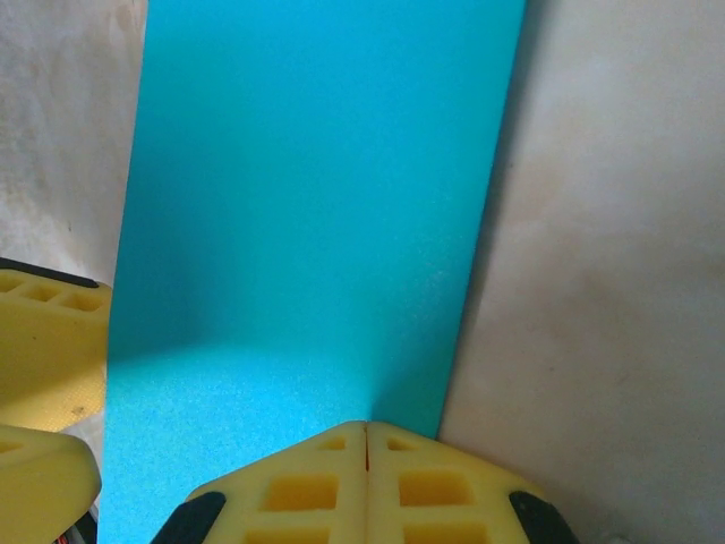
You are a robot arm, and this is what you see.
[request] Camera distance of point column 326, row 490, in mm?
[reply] 71 millimetres
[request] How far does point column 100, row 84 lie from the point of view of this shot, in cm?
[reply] 14.9 centimetres
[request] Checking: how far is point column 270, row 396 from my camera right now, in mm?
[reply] 102 millimetres
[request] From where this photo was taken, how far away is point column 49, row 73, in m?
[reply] 0.180 metres
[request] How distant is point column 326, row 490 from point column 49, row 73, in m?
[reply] 0.202 metres
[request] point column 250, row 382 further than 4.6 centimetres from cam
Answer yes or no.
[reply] yes
